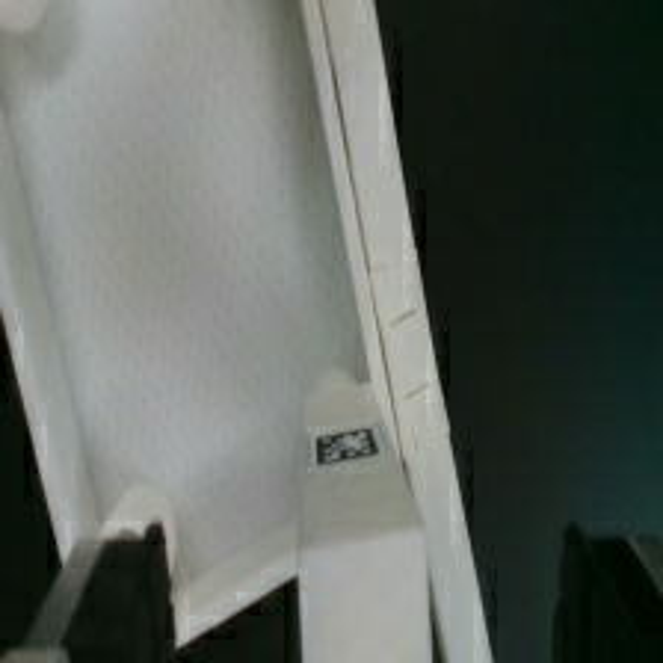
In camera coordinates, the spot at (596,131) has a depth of 0.233 metres.
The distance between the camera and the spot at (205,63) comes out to 0.221 metres.
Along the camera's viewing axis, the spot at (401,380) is 0.211 metres out.
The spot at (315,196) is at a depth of 0.228 metres.
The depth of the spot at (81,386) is 0.229 metres.
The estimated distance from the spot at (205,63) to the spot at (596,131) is 0.192 metres.
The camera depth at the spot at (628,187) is 0.236 metres.
